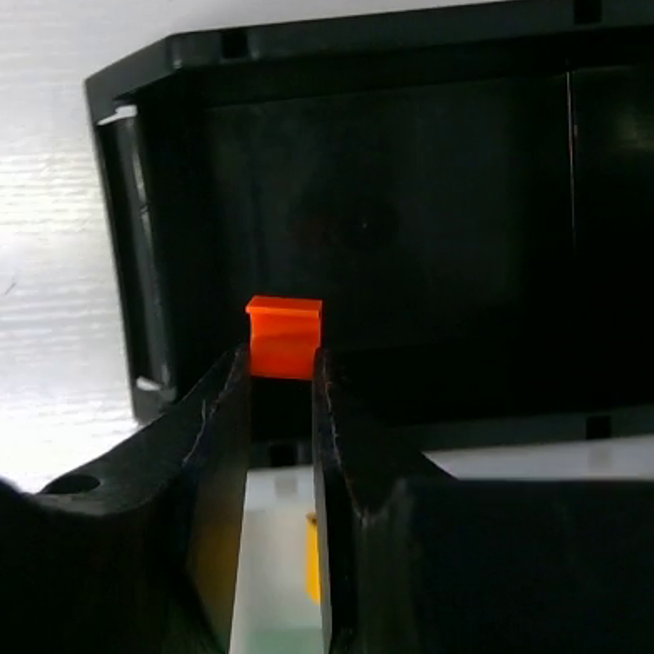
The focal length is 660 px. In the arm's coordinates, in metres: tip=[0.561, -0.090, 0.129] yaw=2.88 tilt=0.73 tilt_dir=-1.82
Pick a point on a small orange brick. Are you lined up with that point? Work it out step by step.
Small orange brick: at (284, 332)
Where the gripper would land if lowered vertically: (281, 363)
Error right in the picture ≈ 0.001 m
Error up in the picture ≈ 0.008 m
Picture right, in the arm's axes = (cos(yaw), sin(yaw)) = (cos(2.88), sin(2.88)) = (-0.966, 0.259)
Picture up, in the arm's axes = (-sin(yaw), cos(yaw)) = (-0.259, -0.966)
Move = error right × picture right + error up × picture up = 0.001 × (-0.966, 0.259) + 0.008 × (-0.259, -0.966) = (-0.003, -0.007) m
Goal = tip + move = (0.561, -0.090) + (-0.003, -0.007) = (0.558, -0.097) m
Length of the move = √((-0.003)² + (-0.007)²) = 0.008 m
Lined up (within 0.02 m)? 0.008 < 0.02, so yes
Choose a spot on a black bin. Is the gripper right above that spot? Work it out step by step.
Black bin: at (426, 44)
Where the gripper would land if lowered vertically: (281, 363)
Error right in the picture ≈ 0.036 m
Error up in the picture ≈ 0.076 m
Picture right, in the arm's axes = (cos(yaw), sin(yaw)) = (cos(2.88), sin(2.88)) = (-0.966, 0.259)
Picture up, in the arm's axes = (-sin(yaw), cos(yaw)) = (-0.259, -0.966)
Move = error right × picture right + error up × picture up = 0.036 × (-0.966, 0.259) + 0.076 × (-0.259, -0.966) = (-0.054, -0.064) m
Goal = tip + move = (0.561, -0.090) + (-0.054, -0.064) = (0.507, -0.154) m
Length of the move = √((-0.054)² + (-0.064)²) = 0.084 m
Lined up (within 0.02 m)? 0.084 ≥ 0.02, so no
